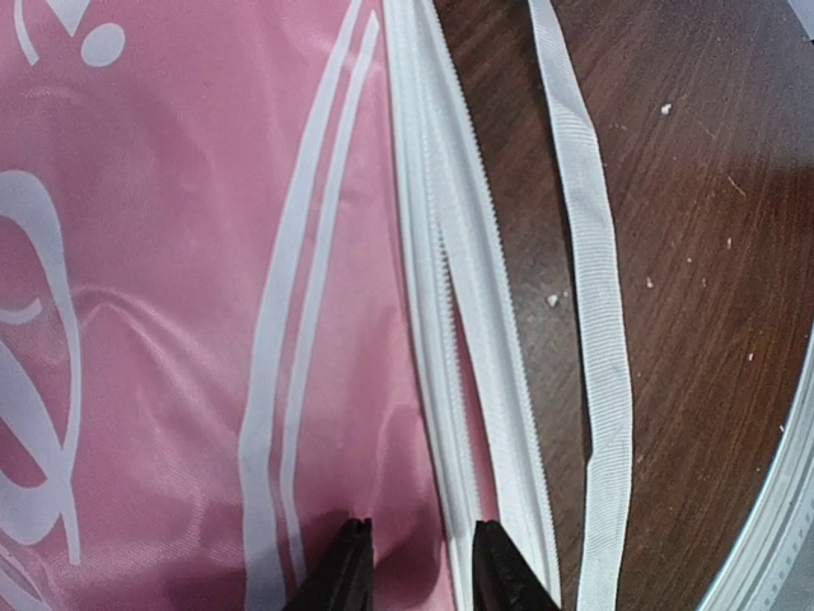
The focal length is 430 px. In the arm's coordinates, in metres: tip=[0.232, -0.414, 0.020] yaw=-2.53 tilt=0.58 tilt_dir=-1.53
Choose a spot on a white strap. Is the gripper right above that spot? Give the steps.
White strap: pixel (606, 368)
Where the gripper would land: (409, 524)
Error right in the image ≈ 0.065 m
Error up in the image ≈ 0.039 m
Image right, in the arm's axes = (cos(yaw), sin(yaw)) = (cos(-2.53), sin(-2.53)) = (-0.819, -0.574)
Image up, in the arm's axes = (-sin(yaw), cos(yaw)) = (0.574, -0.819)
Move = error right × image right + error up × image up = 0.065 × (-0.819, -0.574) + 0.039 × (0.574, -0.819) = (-0.031, -0.069) m
Goal = tip + move = (0.232, -0.414) + (-0.031, -0.069) = (0.201, -0.483) m
Length of the move = √((-0.031)² + (-0.069)²) = 0.076 m
Lined up (within 0.02 m)? 0.076 ≥ 0.02, so no
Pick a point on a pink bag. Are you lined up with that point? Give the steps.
Pink bag: pixel (238, 229)
Where the gripper would land: (409, 524)
Error right in the image ≈ -0.042 m
Error up in the image ≈ 0.072 m
Image right, in the arm's axes = (cos(yaw), sin(yaw)) = (cos(-2.53), sin(-2.53)) = (-0.819, -0.574)
Image up, in the arm's axes = (-sin(yaw), cos(yaw)) = (0.574, -0.819)
Move = error right × image right + error up × image up = -0.042 × (-0.819, -0.574) + 0.072 × (0.574, -0.819) = (0.076, -0.035) m
Goal = tip + move = (0.232, -0.414) + (0.076, -0.035) = (0.308, -0.449) m
Length of the move = √(0.076² + (-0.035)²) = 0.084 m
Lined up (within 0.02 m)? 0.084 ≥ 0.02, so no
